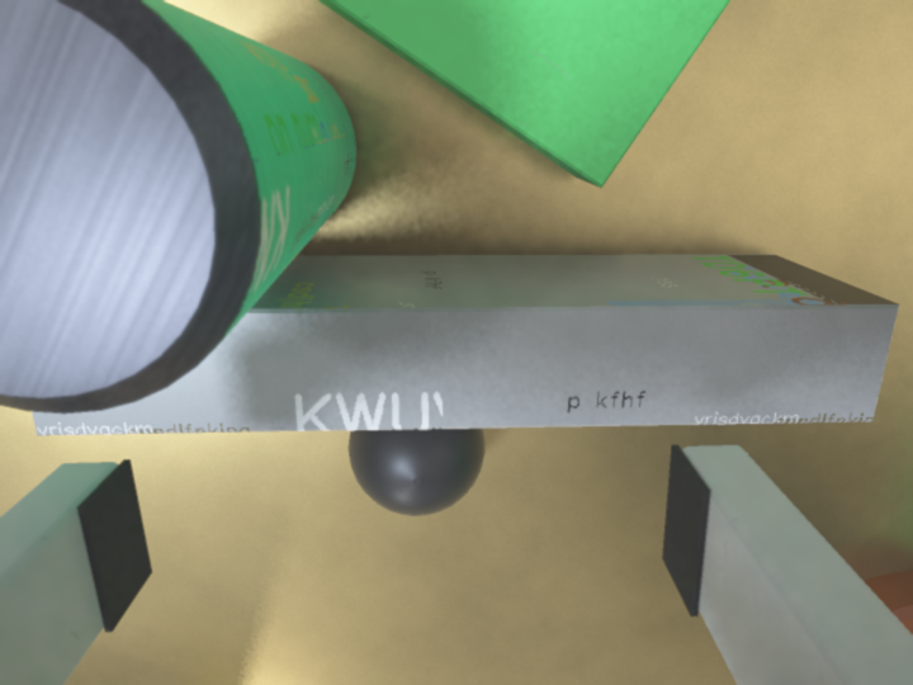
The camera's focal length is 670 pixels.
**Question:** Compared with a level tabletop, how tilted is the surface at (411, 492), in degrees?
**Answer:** ~12 degrees

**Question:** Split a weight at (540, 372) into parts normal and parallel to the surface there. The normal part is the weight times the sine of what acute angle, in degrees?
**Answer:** ~90 degrees

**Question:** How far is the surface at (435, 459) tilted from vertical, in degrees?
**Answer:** ~67 degrees

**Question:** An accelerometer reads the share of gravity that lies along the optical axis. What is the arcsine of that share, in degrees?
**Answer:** ~71 degrees

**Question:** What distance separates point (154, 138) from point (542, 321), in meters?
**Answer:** ~0.101 m

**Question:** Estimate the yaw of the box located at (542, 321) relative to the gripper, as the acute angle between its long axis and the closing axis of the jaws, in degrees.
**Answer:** ~2 degrees

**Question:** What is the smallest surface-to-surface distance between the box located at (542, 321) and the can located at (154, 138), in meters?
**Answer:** ~0.006 m

